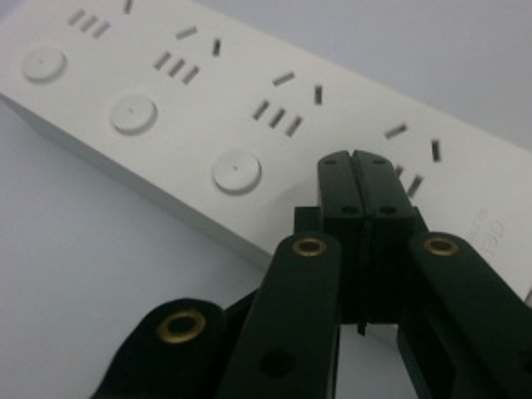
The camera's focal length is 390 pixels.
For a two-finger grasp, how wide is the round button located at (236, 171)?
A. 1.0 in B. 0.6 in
B.
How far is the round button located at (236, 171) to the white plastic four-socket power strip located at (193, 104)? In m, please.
0.031 m
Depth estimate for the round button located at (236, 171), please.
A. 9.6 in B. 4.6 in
B.
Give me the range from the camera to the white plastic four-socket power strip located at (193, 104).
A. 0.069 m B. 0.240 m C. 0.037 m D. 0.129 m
D.
